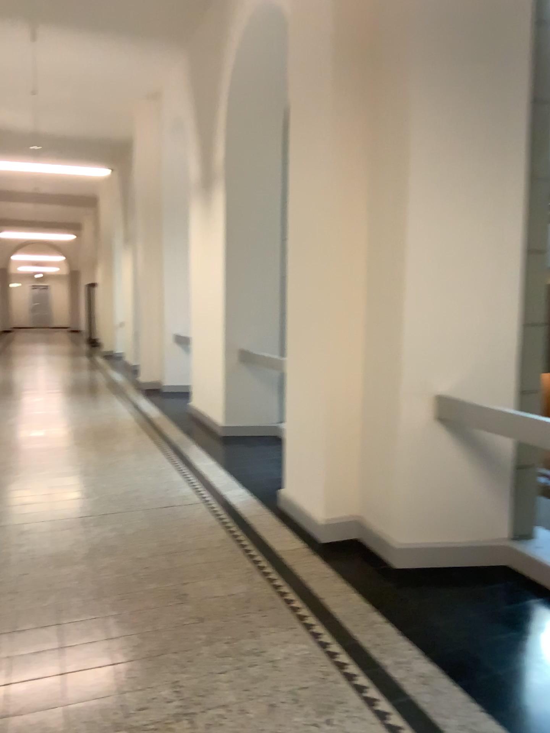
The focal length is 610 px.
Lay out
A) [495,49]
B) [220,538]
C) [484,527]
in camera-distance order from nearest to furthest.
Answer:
[495,49]
[484,527]
[220,538]

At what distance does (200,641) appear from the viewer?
259 centimetres

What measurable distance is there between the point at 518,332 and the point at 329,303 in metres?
1.06

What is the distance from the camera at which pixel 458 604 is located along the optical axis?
9.55 ft

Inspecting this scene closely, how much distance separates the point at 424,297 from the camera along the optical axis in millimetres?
3238

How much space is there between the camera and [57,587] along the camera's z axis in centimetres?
307

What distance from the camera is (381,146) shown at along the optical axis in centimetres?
346

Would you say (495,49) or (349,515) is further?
(349,515)

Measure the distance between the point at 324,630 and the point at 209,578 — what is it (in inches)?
29.4

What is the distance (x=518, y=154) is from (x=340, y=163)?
37.5 inches

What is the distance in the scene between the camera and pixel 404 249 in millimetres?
3252

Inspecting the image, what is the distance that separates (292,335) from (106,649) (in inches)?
89.7

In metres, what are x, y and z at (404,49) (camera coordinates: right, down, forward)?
(0.68, -1.67, 3.22)

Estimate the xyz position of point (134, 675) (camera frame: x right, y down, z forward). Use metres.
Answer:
(-0.55, 1.20, 2.35)

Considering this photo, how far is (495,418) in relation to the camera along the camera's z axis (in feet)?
9.31

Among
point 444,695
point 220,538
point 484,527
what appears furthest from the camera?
point 220,538

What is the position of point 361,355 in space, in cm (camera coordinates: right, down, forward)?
(51, -6, 364)

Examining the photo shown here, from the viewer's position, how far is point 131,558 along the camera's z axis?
3.40 meters

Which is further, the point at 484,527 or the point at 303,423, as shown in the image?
the point at 303,423

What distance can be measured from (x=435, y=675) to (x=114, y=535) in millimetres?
2119

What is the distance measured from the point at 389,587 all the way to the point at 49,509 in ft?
7.79

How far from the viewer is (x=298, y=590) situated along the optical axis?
3.05 meters

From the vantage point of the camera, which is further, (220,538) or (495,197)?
(220,538)
